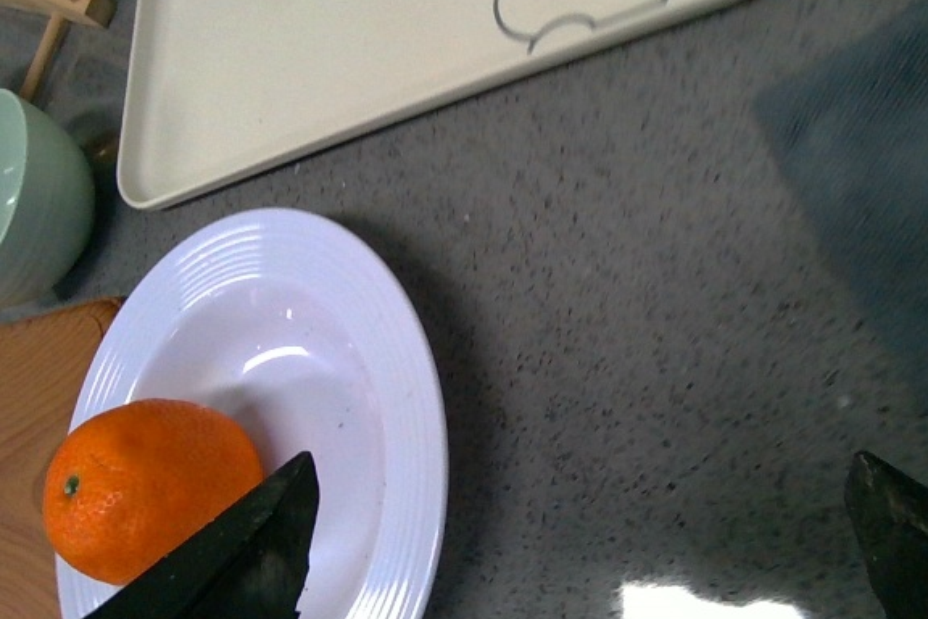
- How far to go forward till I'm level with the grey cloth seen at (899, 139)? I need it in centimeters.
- The approach depth from the fingertips to the grey cloth seen at (899, 139) is about 10.6 cm.
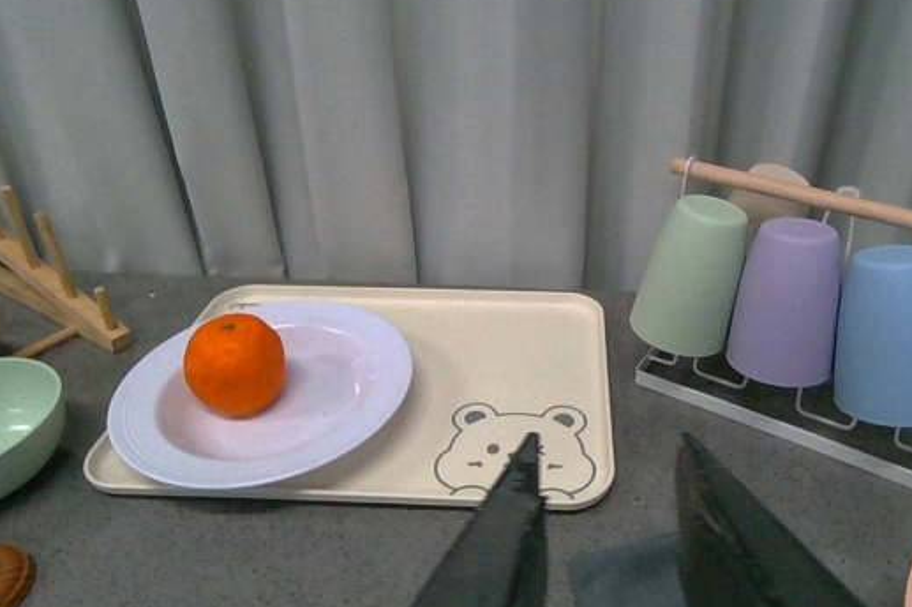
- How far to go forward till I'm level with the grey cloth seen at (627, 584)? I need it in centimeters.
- The approach depth from the fingertips to the grey cloth seen at (627, 584) is about 19.4 cm.
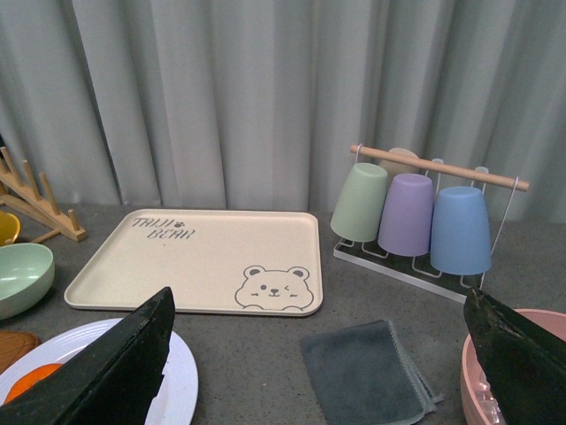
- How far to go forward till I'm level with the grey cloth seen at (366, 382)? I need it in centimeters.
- The approach depth from the fingertips to the grey cloth seen at (366, 382) is about 16.8 cm.
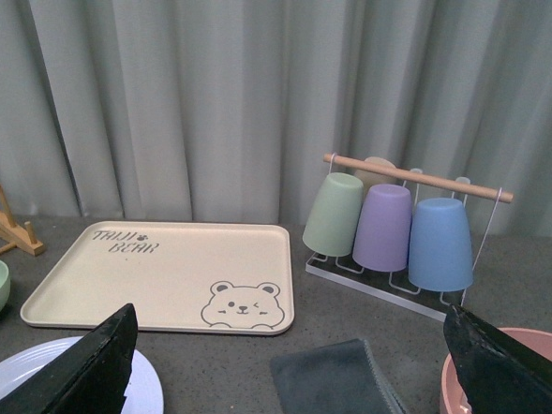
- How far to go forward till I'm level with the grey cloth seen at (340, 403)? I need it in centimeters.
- The approach depth from the fingertips to the grey cloth seen at (340, 403) is about 17.1 cm.
